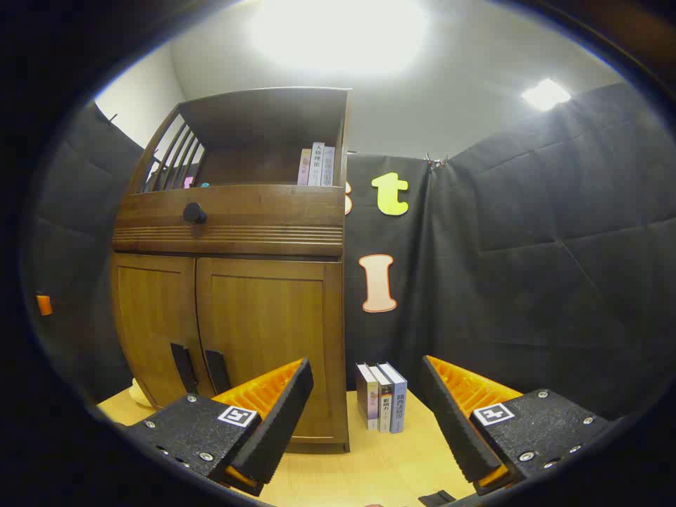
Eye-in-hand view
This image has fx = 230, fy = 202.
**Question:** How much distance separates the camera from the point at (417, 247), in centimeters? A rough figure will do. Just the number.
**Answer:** 116

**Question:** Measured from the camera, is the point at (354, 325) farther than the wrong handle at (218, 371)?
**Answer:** Yes.

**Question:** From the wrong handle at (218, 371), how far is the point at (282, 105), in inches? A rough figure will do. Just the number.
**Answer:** 33

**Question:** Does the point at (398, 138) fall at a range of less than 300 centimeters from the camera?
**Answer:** Yes.

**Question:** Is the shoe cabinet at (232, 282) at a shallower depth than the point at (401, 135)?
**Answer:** Yes.

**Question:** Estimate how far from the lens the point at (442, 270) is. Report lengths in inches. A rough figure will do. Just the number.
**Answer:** 34

